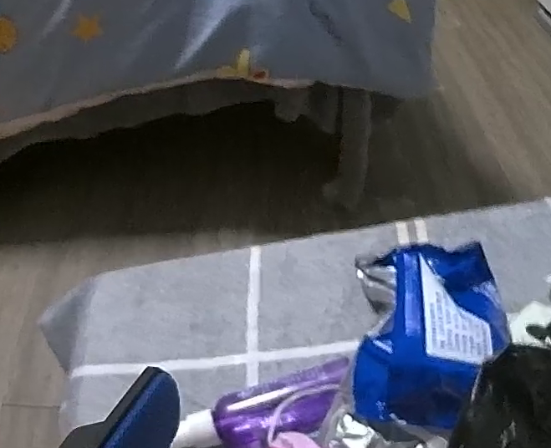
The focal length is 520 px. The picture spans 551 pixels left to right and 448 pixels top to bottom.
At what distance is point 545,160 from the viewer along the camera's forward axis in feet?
2.542

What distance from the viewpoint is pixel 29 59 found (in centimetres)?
66.1

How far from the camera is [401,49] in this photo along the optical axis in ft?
2.009

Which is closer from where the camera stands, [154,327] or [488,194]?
[154,327]

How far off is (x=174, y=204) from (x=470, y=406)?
27.75 inches

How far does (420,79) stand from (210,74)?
277mm

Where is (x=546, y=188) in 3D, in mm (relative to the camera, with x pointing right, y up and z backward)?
(421, 57, -726)

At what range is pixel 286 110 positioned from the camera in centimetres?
70.2

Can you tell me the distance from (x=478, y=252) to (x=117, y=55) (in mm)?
537

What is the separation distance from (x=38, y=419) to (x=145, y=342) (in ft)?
1.149

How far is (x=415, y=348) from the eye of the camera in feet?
0.759

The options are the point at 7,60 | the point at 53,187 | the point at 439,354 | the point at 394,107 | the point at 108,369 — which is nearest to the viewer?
the point at 439,354

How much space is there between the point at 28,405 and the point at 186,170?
1.536ft

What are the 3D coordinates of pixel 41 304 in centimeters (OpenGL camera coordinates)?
(-36.3, -11.9, -72.4)

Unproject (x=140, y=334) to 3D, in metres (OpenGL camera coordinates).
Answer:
(-0.103, -0.081, -0.371)

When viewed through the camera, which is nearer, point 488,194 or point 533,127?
point 488,194

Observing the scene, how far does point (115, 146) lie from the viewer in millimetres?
976

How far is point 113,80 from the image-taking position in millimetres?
670

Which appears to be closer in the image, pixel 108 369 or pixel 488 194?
pixel 108 369

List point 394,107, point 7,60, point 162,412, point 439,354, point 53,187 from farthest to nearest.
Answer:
1. point 53,187
2. point 394,107
3. point 7,60
4. point 439,354
5. point 162,412

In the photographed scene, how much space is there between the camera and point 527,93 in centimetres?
92.2

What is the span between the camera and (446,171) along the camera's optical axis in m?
0.786

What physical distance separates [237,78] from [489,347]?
490mm
